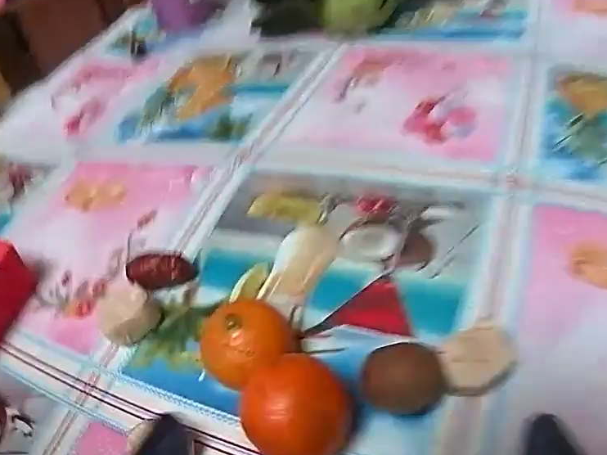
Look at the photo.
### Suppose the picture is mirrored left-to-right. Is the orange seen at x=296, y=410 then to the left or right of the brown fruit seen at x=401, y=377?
Right

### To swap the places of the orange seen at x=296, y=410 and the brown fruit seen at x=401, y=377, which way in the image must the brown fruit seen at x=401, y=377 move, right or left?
Left

